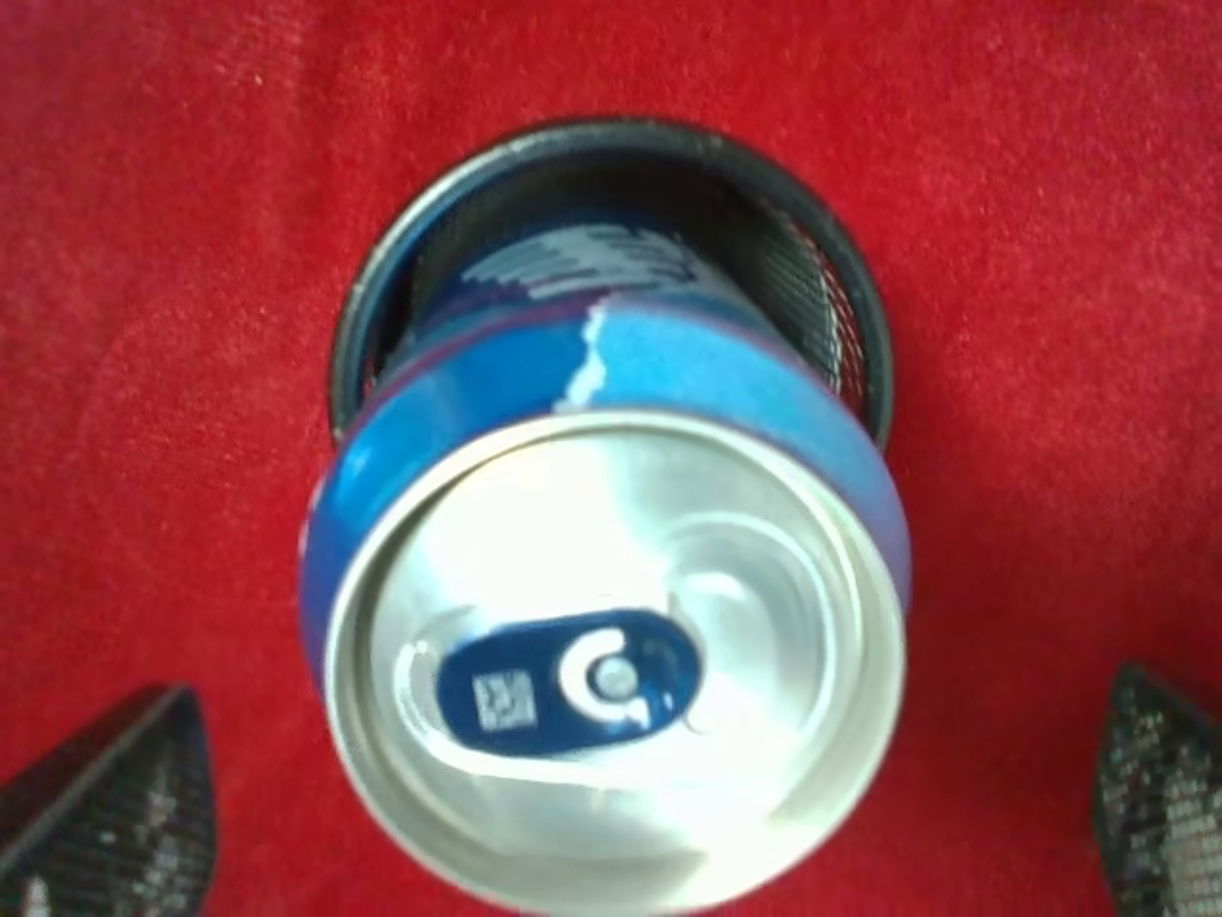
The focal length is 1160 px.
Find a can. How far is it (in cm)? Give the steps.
Pixel: (608, 568)
Edge pixels: (310, 517), (902, 517)
Apparent size = 902 − 310 = 592 px
Actual size ≈ 6.0 cm
Depth = focal length × actual size ÷ apparent size = 1160 × 6.0 ÷ 592 = 11.8 cm
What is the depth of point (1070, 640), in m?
0.316
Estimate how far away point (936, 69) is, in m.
0.265
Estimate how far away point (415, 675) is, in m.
0.111
